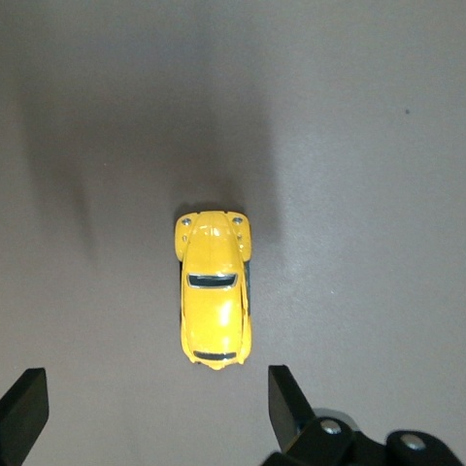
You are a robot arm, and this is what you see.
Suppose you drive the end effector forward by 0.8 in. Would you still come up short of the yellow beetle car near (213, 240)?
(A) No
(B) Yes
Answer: (B)
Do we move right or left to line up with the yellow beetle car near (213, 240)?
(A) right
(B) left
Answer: (A)
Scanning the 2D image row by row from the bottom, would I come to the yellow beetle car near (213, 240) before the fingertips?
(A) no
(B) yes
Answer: (A)
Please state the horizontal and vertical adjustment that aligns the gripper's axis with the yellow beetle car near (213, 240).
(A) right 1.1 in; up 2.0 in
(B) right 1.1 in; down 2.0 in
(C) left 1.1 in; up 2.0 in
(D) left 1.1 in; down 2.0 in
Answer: (A)
